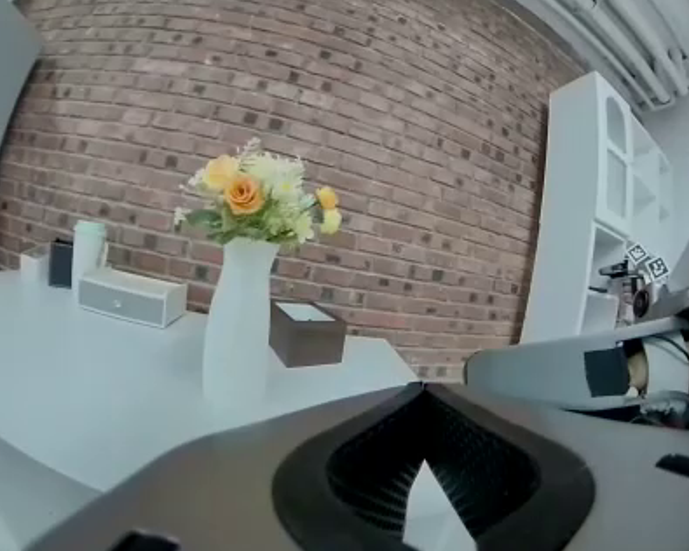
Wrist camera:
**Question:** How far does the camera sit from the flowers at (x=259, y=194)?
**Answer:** 28.5 cm

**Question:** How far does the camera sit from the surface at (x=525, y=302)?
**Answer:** 98.5 cm

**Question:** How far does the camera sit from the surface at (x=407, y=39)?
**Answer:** 79.7 cm

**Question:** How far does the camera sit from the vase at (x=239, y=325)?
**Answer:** 37.7 cm

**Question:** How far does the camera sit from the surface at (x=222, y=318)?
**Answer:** 37.6 cm

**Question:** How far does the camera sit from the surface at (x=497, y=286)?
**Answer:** 95.2 cm

